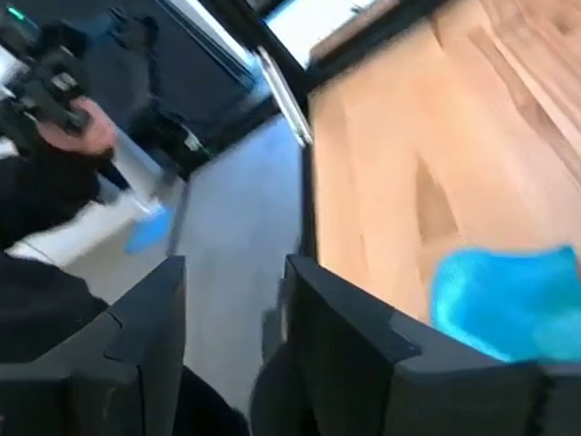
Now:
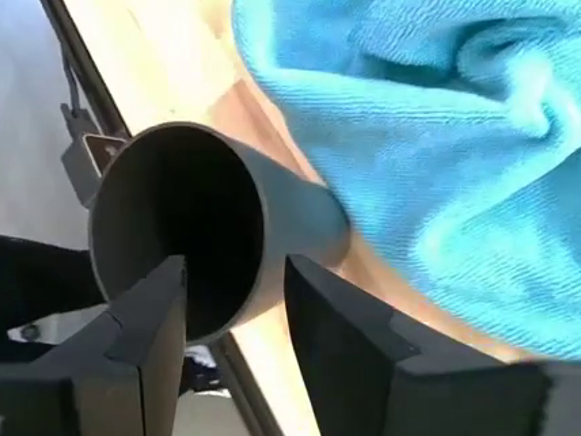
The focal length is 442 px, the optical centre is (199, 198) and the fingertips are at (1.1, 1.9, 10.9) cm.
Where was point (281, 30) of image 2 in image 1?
[471, 297]
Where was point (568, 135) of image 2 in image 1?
out of view
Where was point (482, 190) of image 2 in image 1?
out of view
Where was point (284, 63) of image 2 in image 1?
[456, 322]
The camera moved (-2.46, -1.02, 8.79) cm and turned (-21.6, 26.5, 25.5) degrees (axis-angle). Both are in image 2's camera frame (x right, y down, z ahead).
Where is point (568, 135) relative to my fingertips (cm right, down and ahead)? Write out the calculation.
Same point in image 1: out of view, so can't triangulate
Depth by eye ~ 17.4 cm
Right of the camera ~ 14.7 cm
Down from the camera ~ -2.5 cm
Offset = (right, down, depth) - fingertips = (14.7, -2.5, 17.4) - (1.1, 1.9, 10.9) = (13.6, -4.4, 6.5) cm
If I closed now, would that point be between the fingertips? no
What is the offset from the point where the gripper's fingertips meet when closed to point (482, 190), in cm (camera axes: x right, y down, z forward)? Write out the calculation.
Same point in image 1: out of view, so can't triangulate
Depth by eye ~ 19.0 cm
Right of the camera = (x - centre x) * depth / focal length = (482 - 199) * 19.0 / 442 = 12.2 cm
Down from the camera = (y - centre y) * depth / focal length = (190 - 198) * 19.0 / 442 = -0.3 cm
Offset = (right, down, depth) - fingertips = (12.2, -0.3, 19.0) - (1.1, 1.9, 10.9) = (11.1, -2.2, 8.1) cm
If I closed now, would that point be between the fingertips? no
